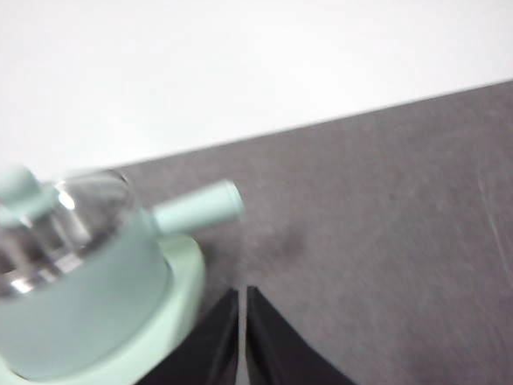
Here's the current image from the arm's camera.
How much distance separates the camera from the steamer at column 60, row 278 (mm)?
Around 261 mm

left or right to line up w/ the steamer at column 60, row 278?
Left

